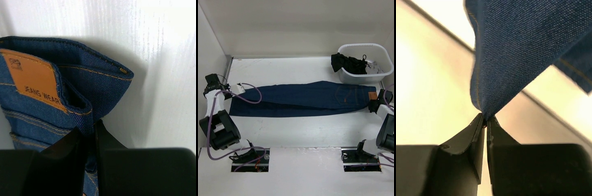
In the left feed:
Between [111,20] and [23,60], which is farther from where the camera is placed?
[23,60]

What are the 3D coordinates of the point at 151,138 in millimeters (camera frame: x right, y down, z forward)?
(49, 37, 148)

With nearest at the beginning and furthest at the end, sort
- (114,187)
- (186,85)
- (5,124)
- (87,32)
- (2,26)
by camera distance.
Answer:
(114,187), (186,85), (87,32), (2,26), (5,124)

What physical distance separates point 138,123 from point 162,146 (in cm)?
3.0

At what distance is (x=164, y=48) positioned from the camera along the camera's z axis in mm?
111

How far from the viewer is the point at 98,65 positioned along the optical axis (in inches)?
5.40

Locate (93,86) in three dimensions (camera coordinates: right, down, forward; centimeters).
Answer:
(-0.4, -1.0, 13.9)

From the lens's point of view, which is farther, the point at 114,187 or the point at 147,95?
the point at 147,95

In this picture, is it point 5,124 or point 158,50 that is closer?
point 158,50

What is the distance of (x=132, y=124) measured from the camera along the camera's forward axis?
153 millimetres

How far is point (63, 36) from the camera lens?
0.500 ft

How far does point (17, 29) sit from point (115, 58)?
0.413 ft

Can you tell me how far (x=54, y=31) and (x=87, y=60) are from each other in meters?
0.047

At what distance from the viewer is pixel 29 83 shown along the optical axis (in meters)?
0.163

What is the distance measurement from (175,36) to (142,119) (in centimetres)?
7.2

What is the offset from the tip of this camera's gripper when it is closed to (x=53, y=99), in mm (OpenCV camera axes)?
(-37, -19, 7)

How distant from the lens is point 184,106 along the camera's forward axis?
0.120 meters

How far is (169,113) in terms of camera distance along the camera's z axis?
0.129m

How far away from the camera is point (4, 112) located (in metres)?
0.210

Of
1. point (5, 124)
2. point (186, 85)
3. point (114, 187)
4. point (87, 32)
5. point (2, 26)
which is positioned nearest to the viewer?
point (114, 187)

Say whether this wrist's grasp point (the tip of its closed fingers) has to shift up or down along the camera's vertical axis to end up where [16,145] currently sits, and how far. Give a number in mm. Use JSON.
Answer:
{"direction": "down", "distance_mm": 50}

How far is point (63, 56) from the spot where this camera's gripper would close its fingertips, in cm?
6.7

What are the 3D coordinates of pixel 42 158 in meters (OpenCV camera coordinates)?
(-0.013, 0.014, 0.038)

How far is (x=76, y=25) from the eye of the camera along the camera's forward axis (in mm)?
140

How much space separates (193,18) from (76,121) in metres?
0.101

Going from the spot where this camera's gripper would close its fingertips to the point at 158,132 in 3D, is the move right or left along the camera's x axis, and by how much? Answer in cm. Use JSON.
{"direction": "right", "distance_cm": 6.0}

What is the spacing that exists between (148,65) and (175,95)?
3.0cm
